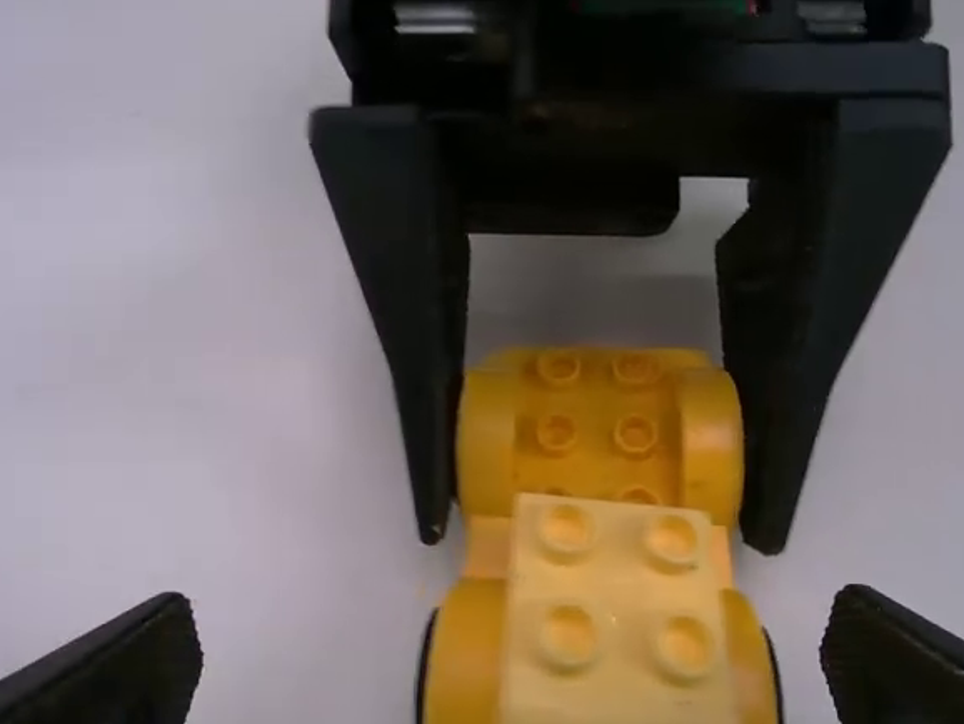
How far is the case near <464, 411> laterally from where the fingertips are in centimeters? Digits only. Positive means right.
Case not visible.
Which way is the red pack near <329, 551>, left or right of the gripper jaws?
No red pack visible.
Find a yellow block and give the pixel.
<619, 719>
